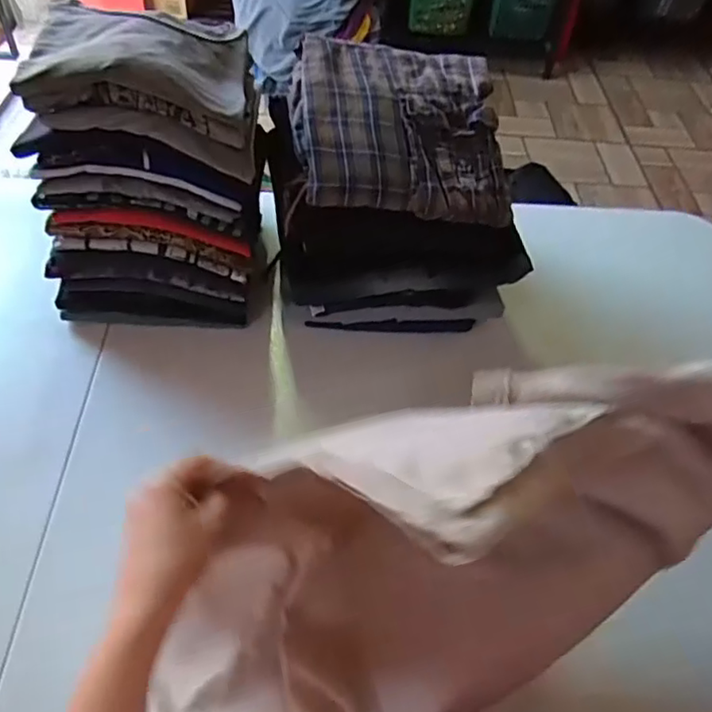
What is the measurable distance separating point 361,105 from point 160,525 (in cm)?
46.2

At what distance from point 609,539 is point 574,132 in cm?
238.7

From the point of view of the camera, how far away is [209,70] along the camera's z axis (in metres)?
0.651

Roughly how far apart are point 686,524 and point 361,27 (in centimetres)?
206.5

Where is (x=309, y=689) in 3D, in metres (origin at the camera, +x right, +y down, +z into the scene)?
(-0.031, 0.224, 0.410)

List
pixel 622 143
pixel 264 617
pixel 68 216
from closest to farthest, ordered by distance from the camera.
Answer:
1. pixel 264 617
2. pixel 68 216
3. pixel 622 143

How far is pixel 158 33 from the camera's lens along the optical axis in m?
0.619

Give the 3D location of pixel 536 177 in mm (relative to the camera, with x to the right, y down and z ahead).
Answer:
(402, -397, 1355)

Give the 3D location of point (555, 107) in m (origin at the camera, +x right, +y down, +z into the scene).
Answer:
(0.862, -1.076, 2.639)

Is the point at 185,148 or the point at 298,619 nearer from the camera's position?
the point at 298,619

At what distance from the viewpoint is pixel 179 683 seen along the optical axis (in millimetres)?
452

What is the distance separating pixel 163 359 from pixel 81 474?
0.558 feet

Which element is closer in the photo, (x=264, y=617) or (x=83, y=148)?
(x=264, y=617)

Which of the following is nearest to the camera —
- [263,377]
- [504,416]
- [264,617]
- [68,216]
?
[504,416]

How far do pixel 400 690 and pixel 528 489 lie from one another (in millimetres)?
165

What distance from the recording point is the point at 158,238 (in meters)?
0.671

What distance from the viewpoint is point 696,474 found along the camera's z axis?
1.546 feet

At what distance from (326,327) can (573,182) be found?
6.103 feet

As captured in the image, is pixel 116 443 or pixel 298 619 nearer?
pixel 298 619

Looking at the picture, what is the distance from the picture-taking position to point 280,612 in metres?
0.471

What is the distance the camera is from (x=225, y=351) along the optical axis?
30.23 inches

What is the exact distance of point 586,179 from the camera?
2.300 metres

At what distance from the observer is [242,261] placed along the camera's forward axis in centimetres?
70.7
